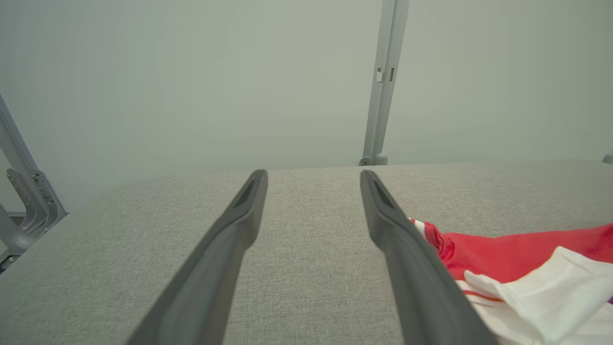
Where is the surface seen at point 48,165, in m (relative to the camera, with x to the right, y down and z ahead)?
(-0.772, 0.003, 0.651)

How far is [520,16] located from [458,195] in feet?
2.04

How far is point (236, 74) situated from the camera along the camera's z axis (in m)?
0.59

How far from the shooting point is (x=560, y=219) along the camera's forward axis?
284mm

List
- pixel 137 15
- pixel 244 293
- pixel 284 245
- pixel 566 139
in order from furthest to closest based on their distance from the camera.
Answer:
pixel 566 139
pixel 137 15
pixel 284 245
pixel 244 293

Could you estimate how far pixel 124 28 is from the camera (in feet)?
1.70

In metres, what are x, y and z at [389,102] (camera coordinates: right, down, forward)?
(0.239, -0.181, 0.673)

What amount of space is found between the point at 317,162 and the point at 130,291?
0.57 meters

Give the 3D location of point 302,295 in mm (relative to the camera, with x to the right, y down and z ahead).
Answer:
(-4, 114, 200)

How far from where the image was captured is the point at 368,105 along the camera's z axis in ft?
2.17

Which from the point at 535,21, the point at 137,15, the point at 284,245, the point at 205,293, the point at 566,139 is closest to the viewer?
the point at 205,293

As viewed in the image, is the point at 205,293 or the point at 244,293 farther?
the point at 244,293

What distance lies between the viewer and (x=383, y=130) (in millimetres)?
713

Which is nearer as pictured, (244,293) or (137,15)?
(244,293)

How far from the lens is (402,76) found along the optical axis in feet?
2.11

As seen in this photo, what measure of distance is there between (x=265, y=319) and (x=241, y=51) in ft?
1.87

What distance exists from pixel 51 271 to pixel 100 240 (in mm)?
50

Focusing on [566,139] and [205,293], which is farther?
[566,139]

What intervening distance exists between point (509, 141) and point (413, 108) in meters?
0.38

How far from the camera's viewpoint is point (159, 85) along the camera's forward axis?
1.918ft

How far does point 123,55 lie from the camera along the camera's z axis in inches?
21.44

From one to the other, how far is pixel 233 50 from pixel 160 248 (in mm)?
490

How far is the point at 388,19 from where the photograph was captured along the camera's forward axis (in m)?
0.56
